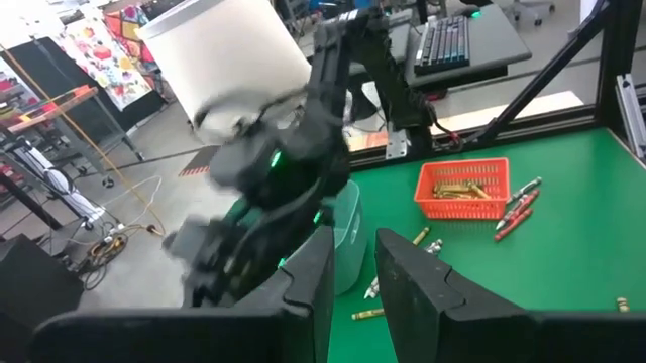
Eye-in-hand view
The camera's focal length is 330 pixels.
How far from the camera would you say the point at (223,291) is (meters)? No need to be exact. 0.29 m from the camera.
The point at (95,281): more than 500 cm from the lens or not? no
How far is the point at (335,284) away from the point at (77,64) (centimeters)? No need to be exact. Estimated: 492 cm.
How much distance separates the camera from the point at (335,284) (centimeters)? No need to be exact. Depth: 52 cm.
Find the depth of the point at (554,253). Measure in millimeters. About 473 mm from the camera.
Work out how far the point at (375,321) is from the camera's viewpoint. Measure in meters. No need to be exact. The depth is 0.49 m.
